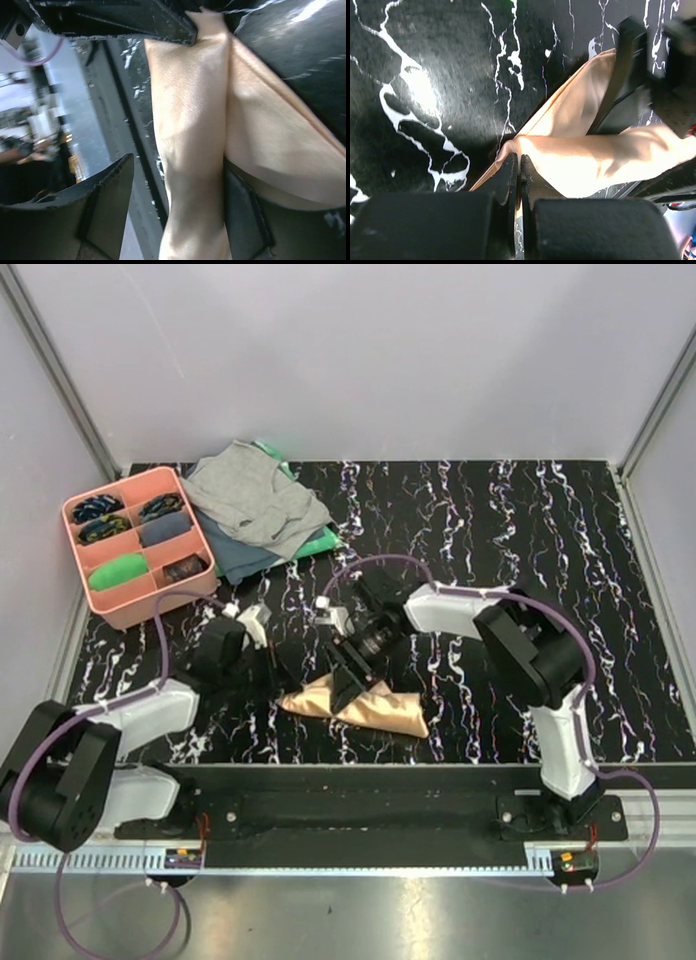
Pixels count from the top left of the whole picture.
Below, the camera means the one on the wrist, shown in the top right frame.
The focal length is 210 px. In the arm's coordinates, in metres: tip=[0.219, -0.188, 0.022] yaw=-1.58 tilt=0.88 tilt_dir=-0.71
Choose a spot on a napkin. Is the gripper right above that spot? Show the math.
Napkin: pixel (588, 162)
Spot straight below the gripper: (521, 159)
Gap right in the image ≈ 0.056 m
Gap up in the image ≈ -0.010 m
Image right, in the arm's axes = (cos(yaw), sin(yaw)) = (cos(-1.58), sin(-1.58)) = (-0.009, -1.000)
Image up, in the arm's axes = (-sin(yaw), cos(yaw)) = (1.000, -0.009)
Move = gap right × image right + gap up × image up = 0.056 × (-0.009, -1.000) + (-0.010) × (1.000, -0.009) = (-0.011, -0.056) m
Goal = tip + move = (0.219, -0.188) + (-0.011, -0.056) = (0.208, -0.244) m
Length of the move = √((-0.011)² + (-0.056)²) = 0.057 m
Lined up (within 0.02 m)? 0.057 ≥ 0.02, so no
